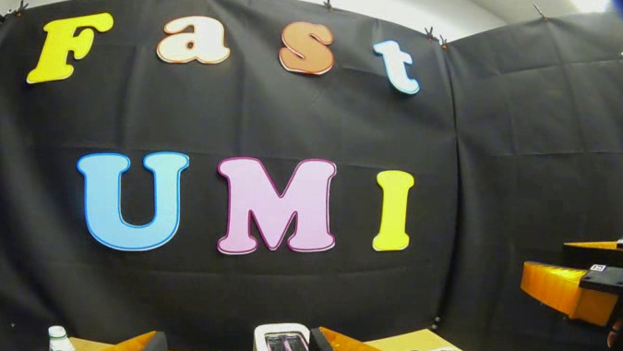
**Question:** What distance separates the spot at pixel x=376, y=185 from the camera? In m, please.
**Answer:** 0.991 meters, roughly.

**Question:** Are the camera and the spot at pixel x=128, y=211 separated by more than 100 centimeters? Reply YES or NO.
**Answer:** NO

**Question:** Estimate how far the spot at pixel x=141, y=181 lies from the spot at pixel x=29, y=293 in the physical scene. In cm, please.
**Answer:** ~56.4 centimeters

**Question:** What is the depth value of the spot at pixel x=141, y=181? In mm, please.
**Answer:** The depth is 725 millimeters.

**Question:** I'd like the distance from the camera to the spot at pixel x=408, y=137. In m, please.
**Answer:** About 1.069 meters from the camera.

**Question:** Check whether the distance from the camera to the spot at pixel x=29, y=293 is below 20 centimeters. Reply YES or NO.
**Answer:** NO

